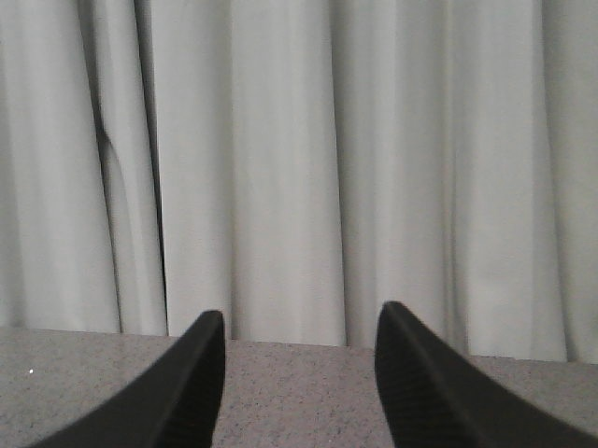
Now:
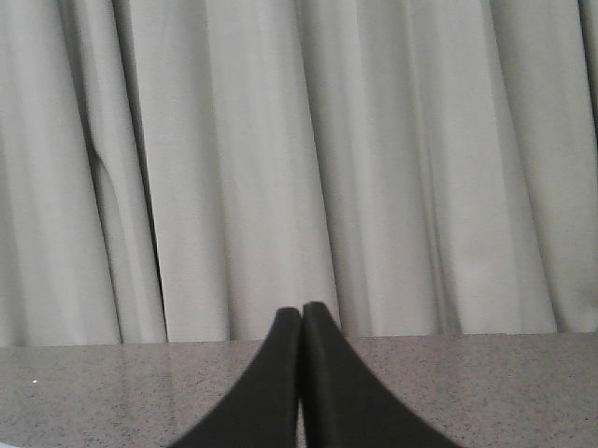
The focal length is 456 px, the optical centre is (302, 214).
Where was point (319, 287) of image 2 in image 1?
[326, 292]
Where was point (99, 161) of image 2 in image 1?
[108, 143]
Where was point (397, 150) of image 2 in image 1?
[421, 160]
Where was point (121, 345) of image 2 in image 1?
[121, 336]
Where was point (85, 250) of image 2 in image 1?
[88, 236]
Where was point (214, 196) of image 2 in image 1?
[225, 191]
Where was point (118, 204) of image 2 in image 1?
[124, 191]
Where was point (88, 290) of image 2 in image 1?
[89, 277]
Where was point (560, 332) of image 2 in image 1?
[569, 362]
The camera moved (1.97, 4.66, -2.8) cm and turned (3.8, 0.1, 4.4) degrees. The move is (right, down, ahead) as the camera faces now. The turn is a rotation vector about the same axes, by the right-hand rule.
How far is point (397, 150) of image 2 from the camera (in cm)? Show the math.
Match in image 1: (421, 160)
Lens distortion: small
Without the rotation = (421, 160) rotated by (-3.8, -0.1, -4.4) degrees = (416, 182)
Disparity in y = 182 - 150 = 32 px
Pixels from centre = 182 - 214 = -32 px
Depth = (focal length × move down - pixels from centre × move ahead) / disparity = (456 × 4.66 - (-32) × (-2.8)) / 32 = (2124.96 - 89.6) / 32 = 2035.36 / 32 = 63.6 cm
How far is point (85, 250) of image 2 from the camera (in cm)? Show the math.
Match in image 1: (88, 236)
Lens distortion: small
Without the rotation = (88, 236) rotated by (-3.8, -0.1, -4.4) degrees = (89, 283)
Disparity in y = 283 - 250 = 33 px
Pixels from centre = 283 - 214 = 69 px
Depth = (focal length × move down - pixels from centre × move ahead) / disparity = (456 × 4.66 - 69 × (-2.8)) / 33 = (2124.96 - (-193.2)) / 33 = 2318.16 / 33 = 70.2 cm
